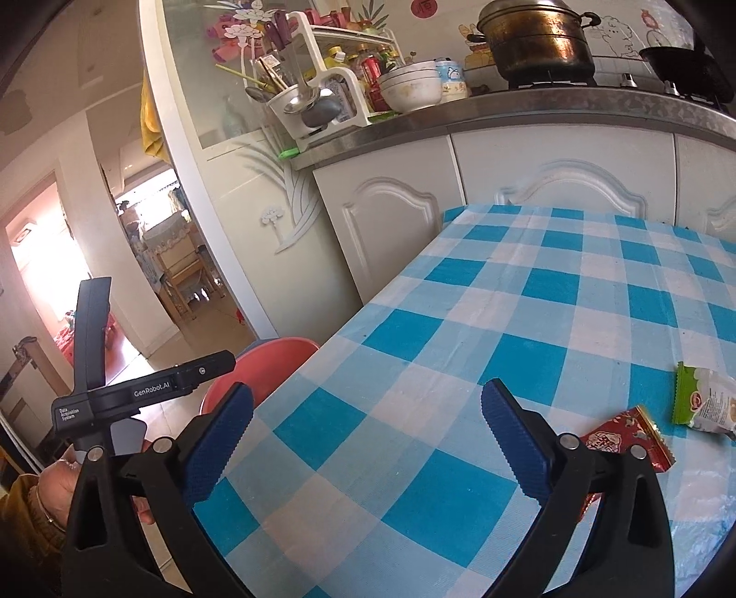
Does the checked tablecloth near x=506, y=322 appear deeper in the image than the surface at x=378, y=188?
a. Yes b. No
b. No
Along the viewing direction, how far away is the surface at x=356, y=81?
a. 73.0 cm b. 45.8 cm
b. 45.8 cm
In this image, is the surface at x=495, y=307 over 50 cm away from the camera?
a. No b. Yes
a. No
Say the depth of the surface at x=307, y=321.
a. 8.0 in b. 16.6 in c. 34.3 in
c. 34.3 in
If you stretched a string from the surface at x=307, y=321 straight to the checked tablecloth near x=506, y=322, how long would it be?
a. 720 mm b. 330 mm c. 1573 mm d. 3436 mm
a. 720 mm
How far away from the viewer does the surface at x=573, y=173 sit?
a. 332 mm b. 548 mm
a. 332 mm
